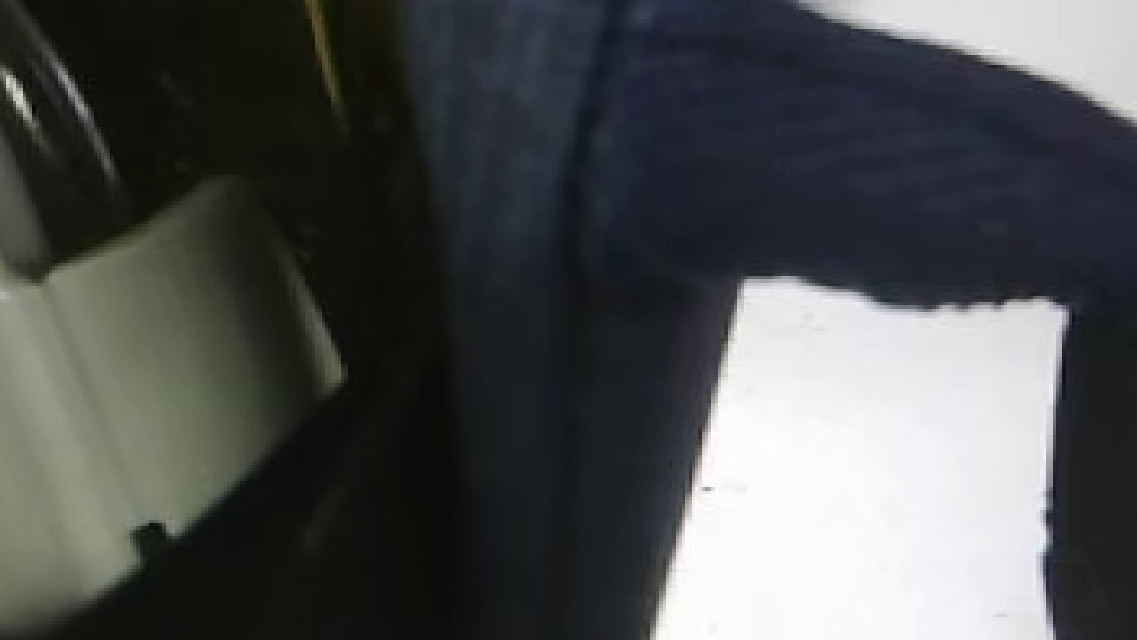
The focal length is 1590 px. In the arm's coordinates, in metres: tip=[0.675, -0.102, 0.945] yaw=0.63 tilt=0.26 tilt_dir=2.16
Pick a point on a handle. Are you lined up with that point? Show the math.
Handle: pixel (1034, 183)
Where the gripper would land: (738, 96)
Gap right in the image ≈ 0.016 m
Gap up in the image ≈ 0.023 m (measured in the arm's xy plane; from this camera angle, the point appears below the landing spot)
Image right, in the arm's axes = (cos(yaw), sin(yaw)) = (cos(0.63), sin(0.63)) = (0.808, 0.589)
Image up, in the arm's axes = (-sin(yaw), cos(yaw)) = (-0.589, 0.808)
Move = gap right · image right + gap up · image up = 0.016 · (0.808, 0.589) + 0.023 · (-0.589, 0.808) = (-0.001, 0.028) m
New position = tip + move = (0.675, -0.102) + (-0.001, 0.028) = (0.674, -0.074) m
Length of the move = √((-0.001)² + 0.028²) = 0.028 m
Lined up (within 0.02 m)? 0.028 ≥ 0.02, so no
